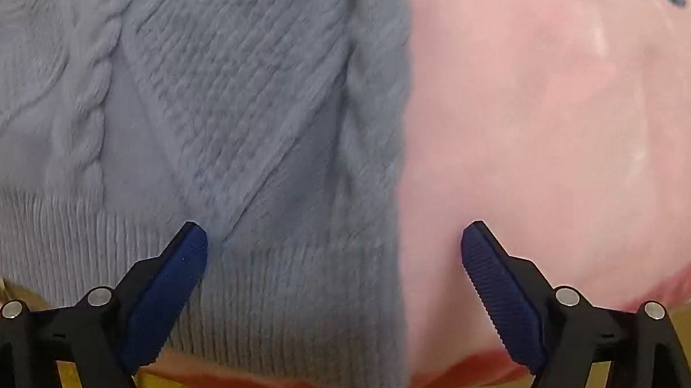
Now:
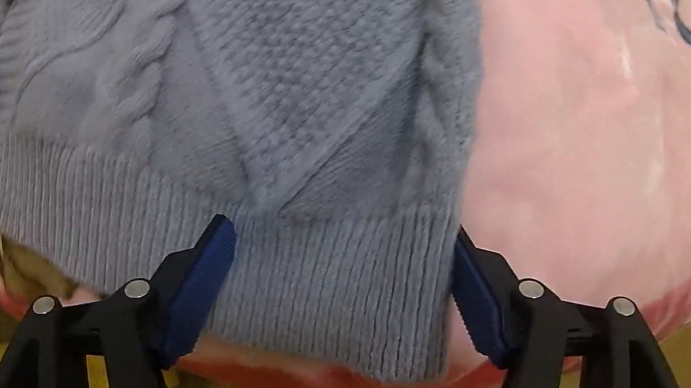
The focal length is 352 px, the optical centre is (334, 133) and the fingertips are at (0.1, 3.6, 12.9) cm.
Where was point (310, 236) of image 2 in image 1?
[253, 267]
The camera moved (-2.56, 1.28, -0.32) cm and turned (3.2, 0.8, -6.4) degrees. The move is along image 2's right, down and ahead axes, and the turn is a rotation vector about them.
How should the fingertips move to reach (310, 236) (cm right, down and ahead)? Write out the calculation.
Same point in image 1: (253, 267)
Lens distortion: too large to triangulate
Estimated depth: about 10.4 cm
Right of the camera = (x - centre x) * depth / focal length = (310 - 334) * 10.4 / 352 = -0.7 cm
Down from the camera = (y - centre y) * depth / focal length = (236 - 133) * 10.4 / 352 = 3.0 cm
Offset = (right, down, depth) - fingertips = (-0.7, 3.0, 10.4) - (0.1, 3.6, 12.9) = (-0.8, -0.6, -2.5) cm
If I closed now, would that point be between the fingertips? maybe
